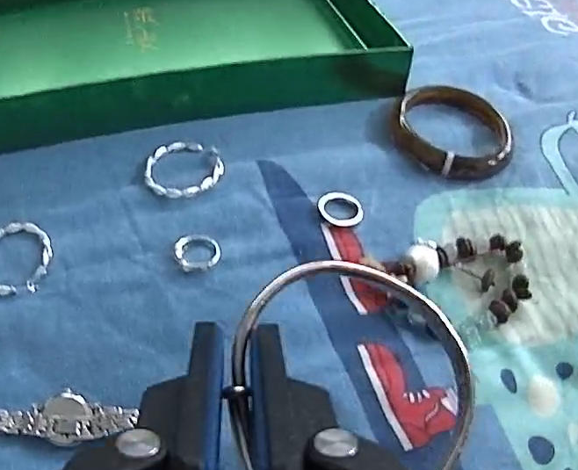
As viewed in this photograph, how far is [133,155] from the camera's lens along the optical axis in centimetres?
27.3

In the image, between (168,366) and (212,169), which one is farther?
(212,169)

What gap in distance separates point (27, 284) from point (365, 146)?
0.19 metres

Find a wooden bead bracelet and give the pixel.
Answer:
[474,275]

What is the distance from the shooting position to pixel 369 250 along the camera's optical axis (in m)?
0.25

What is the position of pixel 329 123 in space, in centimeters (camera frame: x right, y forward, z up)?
(2.3, 30.0, 6.3)

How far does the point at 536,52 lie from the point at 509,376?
273 mm

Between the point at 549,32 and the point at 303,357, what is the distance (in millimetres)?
357

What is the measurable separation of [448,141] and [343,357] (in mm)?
149

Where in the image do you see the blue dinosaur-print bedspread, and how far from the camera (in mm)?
(553, 24), 409 mm

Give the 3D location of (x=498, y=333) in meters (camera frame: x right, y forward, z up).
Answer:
(0.095, 0.229, -0.045)

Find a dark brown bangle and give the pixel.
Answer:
(455, 133)

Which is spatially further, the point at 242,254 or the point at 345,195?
the point at 345,195

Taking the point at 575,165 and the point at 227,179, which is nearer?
the point at 227,179

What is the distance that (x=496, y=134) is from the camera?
0.30 m

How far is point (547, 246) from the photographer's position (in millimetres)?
259

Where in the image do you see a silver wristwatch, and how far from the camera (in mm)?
(60,415), 190 mm

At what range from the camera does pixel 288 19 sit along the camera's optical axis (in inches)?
14.75

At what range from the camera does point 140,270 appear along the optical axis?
0.23 m

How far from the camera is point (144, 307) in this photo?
22.2 cm

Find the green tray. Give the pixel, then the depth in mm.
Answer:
[159,108], 278 mm

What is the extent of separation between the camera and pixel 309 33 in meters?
0.36

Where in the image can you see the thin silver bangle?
[446, 331]
